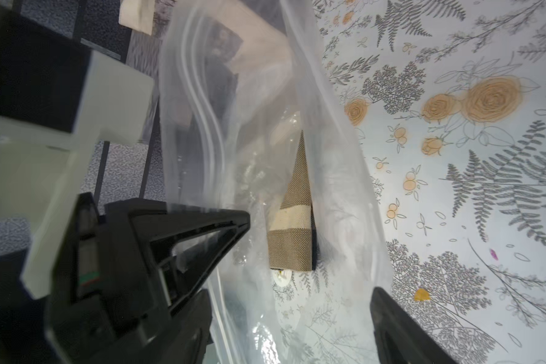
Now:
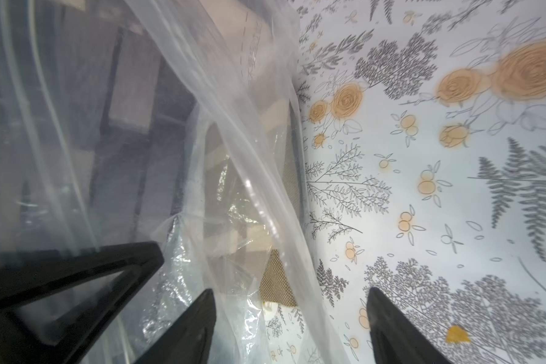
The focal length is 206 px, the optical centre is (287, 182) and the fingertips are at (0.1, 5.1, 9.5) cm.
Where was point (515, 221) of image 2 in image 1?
[468, 212]
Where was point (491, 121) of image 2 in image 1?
[459, 136]
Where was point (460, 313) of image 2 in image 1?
[425, 279]
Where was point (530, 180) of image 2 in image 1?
[481, 182]
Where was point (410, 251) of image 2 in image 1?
[393, 234]
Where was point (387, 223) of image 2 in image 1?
[379, 212]
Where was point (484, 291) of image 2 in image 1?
[443, 263]
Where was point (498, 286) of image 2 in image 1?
[452, 259]
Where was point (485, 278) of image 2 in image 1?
[444, 253]
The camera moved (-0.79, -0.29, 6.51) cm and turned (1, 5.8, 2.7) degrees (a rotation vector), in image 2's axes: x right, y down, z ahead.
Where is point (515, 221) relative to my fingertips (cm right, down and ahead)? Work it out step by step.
Same point in image 1: (468, 212)
Lens distortion: small
Corrected for the turn = (468, 212) rotated by (-1, -5.8, -2.7) degrees = (435, 206)
Disparity in x = 435 − 515 = -80 px
Pixels from centre = 435 − 287 = 148 px
Depth = (focal length × move right − pixels from centre × move ahead) ÷ disparity = (206 × (-0.79) − 148 × 6.51) ÷ (-80) = (-162.74 − 963.48) ÷ (-80) = -1126.22 ÷ (-80) = 14.1 cm
Right of the camera ≈ 15.6 cm
Down from the camera ≈ 2.5 cm
From the fingertips = (right, down, depth) − fingertips = (15.6, 2.5, 14.1) − (0.1, 5.1, 9.5) = (15.5, -2.6, 4.6) cm
Between the fingers? no
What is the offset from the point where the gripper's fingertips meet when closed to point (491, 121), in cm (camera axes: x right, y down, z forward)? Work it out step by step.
Same point in image 1: (459, 136)
Lens distortion: small
Corrected for the turn = (459, 136) rotated by (-1, -5.8, -2.7) degrees = (424, 136)
Disparity in x = 424 − 491 = -67 px
Pixels from centre = 424 − 287 = 137 px
Depth = (focal length × move right − pixels from centre × move ahead) ÷ disparity = (206 × (-0.79) − 137 × 6.51) ÷ (-67) = (-162.74 − 891.87) ÷ (-67) = -1054.61 ÷ (-67) = 15.7 cm
Right of the camera ≈ 15.6 cm
Down from the camera ≈ -4.4 cm
From the fingertips = (right, down, depth) − fingertips = (15.6, -4.4, 15.7) − (0.1, 5.1, 9.5) = (15.5, -9.5, 6.2) cm
Between the fingers? no
